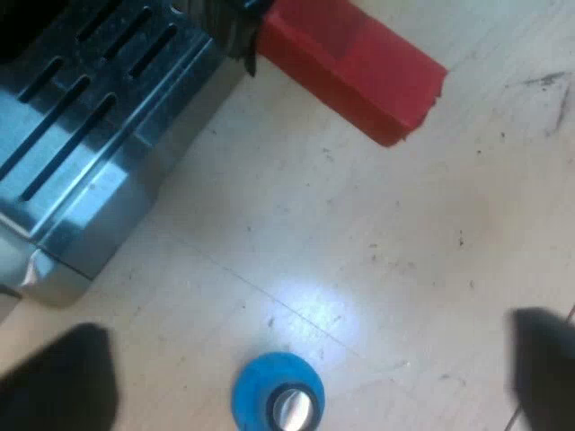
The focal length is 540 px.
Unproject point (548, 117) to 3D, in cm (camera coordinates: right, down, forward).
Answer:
(16.9, -7.5, 36.7)

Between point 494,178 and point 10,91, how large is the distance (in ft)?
0.92

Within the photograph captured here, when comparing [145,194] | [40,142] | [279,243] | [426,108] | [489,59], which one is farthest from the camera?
[489,59]

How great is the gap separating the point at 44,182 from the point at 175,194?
80 millimetres

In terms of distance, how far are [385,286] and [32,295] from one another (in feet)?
0.62

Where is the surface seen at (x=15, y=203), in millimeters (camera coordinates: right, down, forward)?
(-126, -12, 248)

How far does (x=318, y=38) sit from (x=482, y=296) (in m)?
0.24

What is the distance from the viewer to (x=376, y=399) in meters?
0.31

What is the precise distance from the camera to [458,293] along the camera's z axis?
33.2 centimetres

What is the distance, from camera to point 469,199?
0.35m

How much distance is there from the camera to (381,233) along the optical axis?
13.08 inches

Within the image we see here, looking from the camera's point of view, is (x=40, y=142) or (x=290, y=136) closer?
(x=40, y=142)

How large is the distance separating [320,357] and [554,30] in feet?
0.91

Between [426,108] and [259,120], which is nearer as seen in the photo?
[426,108]

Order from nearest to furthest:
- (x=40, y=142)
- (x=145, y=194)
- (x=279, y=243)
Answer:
1. (x=40, y=142)
2. (x=145, y=194)
3. (x=279, y=243)

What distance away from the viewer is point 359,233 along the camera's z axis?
330mm

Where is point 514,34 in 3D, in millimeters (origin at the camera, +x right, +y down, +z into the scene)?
(150, -133, 375)

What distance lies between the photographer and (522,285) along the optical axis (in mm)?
340

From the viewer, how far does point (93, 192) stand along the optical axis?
0.843 feet

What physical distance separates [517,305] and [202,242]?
0.638ft

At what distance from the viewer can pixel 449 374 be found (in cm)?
32.1

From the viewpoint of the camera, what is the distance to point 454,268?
13.19 inches
